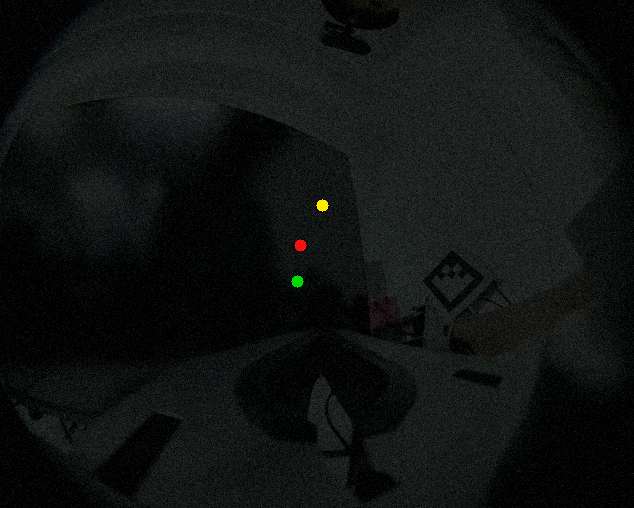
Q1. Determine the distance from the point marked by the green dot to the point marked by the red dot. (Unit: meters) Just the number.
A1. 0.039

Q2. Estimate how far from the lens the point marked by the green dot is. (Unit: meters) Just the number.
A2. 0.157

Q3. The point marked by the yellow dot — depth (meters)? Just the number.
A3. 0.188

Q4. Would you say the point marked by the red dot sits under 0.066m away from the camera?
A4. no

